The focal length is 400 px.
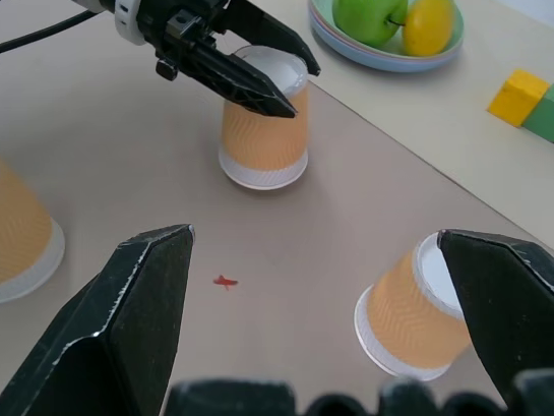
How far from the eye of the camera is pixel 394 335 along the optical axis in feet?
0.778

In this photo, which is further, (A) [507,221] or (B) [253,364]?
(A) [507,221]

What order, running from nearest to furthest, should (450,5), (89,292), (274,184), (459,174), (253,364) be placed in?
(89,292)
(253,364)
(274,184)
(459,174)
(450,5)

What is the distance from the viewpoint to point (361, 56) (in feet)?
1.426

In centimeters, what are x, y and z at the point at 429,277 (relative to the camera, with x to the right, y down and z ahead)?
(7.9, 3.6, 20.5)

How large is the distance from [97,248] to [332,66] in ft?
1.046

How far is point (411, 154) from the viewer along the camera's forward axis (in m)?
0.390

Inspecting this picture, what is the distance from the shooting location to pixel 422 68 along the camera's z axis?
447 mm

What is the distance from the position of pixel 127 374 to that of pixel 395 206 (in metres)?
0.312

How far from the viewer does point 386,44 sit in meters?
0.458

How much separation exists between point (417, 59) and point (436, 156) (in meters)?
0.118

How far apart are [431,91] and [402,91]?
0.038 meters

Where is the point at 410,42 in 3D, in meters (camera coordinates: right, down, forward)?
(0.146, -0.182, 0.438)

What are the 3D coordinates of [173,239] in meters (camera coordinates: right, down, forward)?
(-0.022, 0.007, 0.086)

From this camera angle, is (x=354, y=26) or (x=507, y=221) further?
(x=354, y=26)

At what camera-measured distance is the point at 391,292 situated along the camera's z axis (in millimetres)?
234

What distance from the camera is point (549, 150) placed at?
422mm

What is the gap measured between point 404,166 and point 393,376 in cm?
19.8

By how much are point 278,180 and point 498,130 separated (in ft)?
0.902

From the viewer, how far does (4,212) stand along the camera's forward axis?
0.223 metres

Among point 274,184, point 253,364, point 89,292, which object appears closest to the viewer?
point 89,292

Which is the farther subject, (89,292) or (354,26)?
(354,26)

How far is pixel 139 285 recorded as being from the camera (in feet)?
0.220
